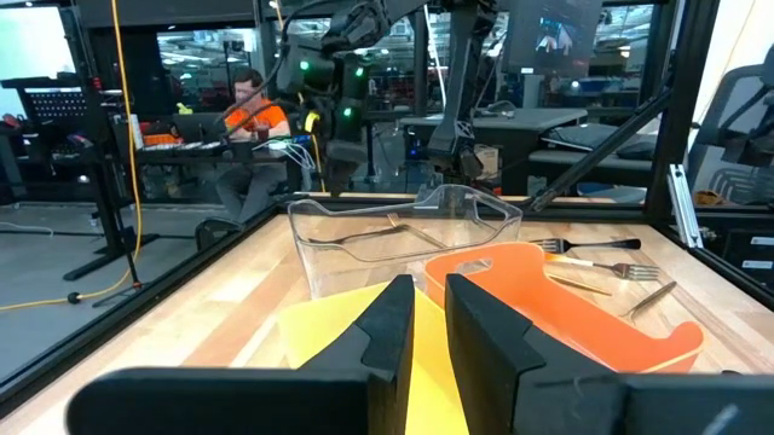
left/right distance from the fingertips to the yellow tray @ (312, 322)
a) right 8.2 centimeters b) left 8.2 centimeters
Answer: b) left 8.2 centimeters
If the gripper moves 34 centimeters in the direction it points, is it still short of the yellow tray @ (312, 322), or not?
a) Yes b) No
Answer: b) No
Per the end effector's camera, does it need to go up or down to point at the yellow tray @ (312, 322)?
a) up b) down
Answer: b) down
